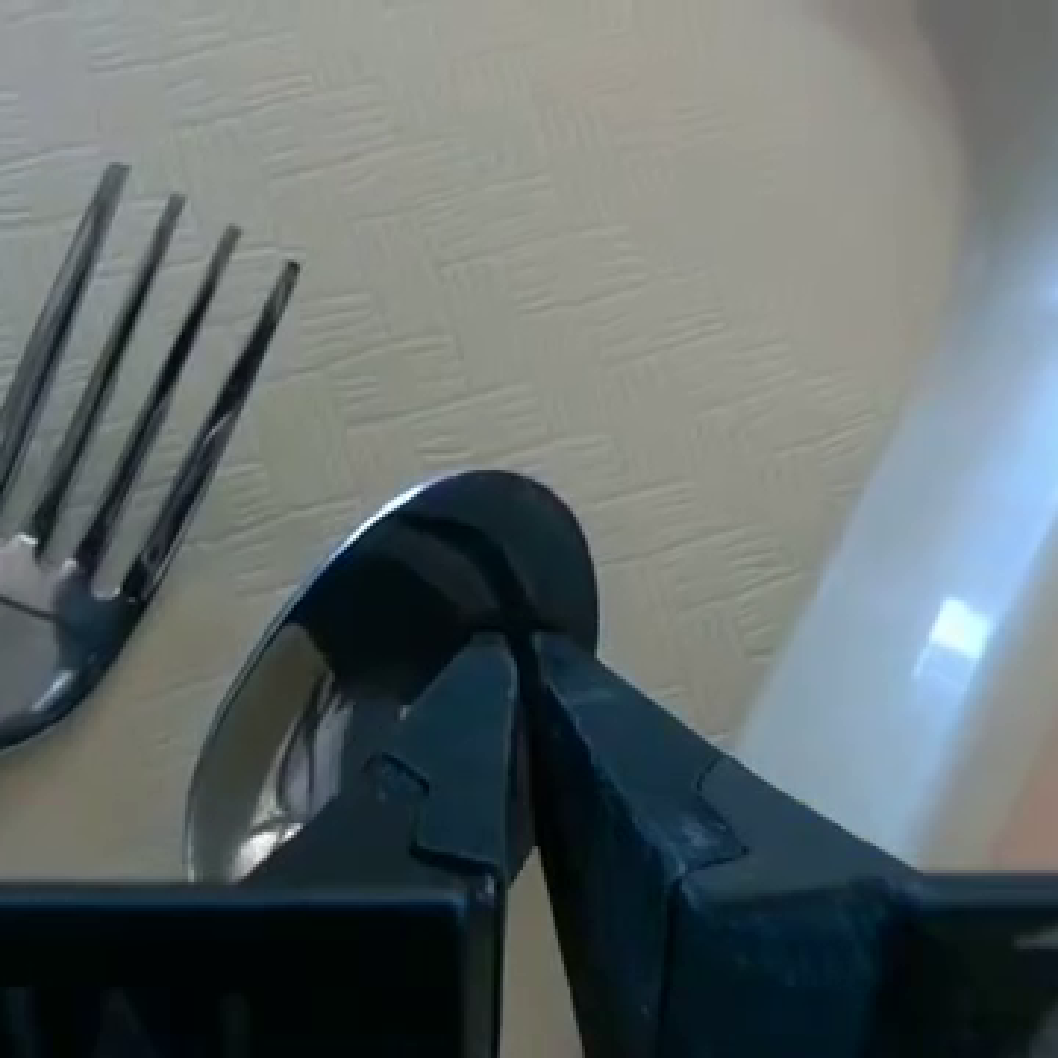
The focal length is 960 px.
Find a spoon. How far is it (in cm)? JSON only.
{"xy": [462, 562], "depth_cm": 11.8}
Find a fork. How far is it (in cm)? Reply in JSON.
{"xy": [13, 633], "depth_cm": 11.9}
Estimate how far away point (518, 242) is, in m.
0.130
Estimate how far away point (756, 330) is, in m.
0.134
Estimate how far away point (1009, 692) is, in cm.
13.0
